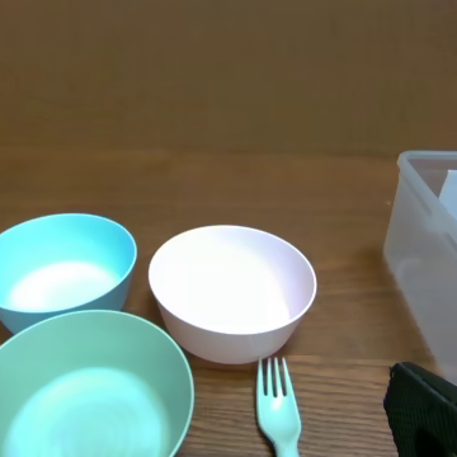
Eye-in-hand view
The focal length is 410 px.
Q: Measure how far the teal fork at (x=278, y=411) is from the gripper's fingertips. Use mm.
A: 177 millimeters
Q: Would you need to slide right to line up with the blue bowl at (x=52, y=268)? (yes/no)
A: No
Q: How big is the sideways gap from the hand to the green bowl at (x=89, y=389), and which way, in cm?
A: 6.2 centimeters left
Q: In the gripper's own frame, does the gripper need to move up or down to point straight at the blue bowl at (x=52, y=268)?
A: Down
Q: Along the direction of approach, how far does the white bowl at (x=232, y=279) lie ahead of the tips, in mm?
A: 220 millimeters
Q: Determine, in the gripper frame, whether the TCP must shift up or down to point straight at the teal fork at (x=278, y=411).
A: Down
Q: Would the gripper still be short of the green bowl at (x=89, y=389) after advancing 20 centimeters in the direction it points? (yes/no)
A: No
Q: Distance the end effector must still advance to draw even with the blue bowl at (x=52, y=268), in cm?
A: 23.7 centimeters
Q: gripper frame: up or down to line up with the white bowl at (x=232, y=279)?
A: Down
